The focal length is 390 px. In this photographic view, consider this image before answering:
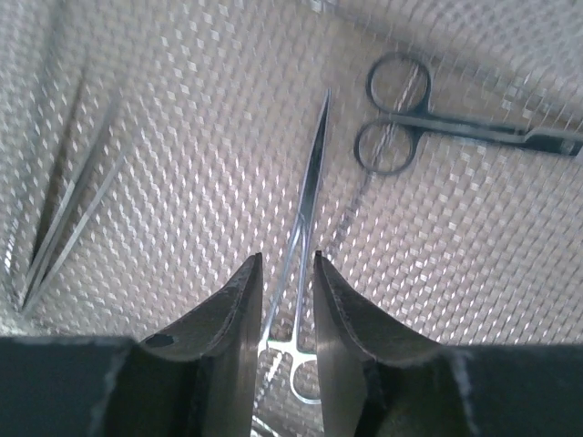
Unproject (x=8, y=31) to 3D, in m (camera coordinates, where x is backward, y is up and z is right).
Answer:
(-0.171, 0.083, -0.125)

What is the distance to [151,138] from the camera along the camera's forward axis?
184mm

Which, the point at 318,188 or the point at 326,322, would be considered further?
the point at 318,188

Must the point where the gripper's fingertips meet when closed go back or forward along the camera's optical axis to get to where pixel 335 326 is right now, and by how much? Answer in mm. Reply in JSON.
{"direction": "back", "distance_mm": 66}

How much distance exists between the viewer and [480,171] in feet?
0.581

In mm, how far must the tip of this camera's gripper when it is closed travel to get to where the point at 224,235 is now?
56

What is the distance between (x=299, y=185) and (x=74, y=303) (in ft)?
0.456

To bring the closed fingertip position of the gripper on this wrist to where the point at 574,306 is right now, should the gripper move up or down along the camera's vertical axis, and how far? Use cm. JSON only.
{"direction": "down", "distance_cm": 2.6}

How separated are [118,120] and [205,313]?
13.0cm

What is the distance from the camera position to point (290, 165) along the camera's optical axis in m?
0.183

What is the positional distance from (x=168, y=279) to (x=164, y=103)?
88 millimetres

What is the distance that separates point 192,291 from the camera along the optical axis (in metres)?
0.205

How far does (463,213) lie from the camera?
18.3 cm

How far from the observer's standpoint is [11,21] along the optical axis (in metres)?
0.169

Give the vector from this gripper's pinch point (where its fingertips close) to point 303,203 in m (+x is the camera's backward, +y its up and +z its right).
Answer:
(-0.038, 0.024, 0.008)

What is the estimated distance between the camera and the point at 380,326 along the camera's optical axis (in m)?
0.083

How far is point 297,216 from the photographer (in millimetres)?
189

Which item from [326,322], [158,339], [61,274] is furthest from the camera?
[61,274]

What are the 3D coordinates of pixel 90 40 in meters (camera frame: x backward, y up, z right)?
(-0.174, 0.080, -0.090)

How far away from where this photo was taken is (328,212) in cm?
18.8

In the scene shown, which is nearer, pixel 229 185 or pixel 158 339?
pixel 158 339

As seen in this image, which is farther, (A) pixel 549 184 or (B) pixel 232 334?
(A) pixel 549 184

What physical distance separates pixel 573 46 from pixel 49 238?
0.844 feet

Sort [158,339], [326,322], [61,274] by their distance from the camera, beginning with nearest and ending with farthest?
[158,339] → [326,322] → [61,274]

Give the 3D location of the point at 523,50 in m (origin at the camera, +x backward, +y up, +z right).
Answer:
(-0.162, 0.070, 0.096)

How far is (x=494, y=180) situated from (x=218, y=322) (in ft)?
0.487

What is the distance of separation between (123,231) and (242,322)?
13.6 centimetres
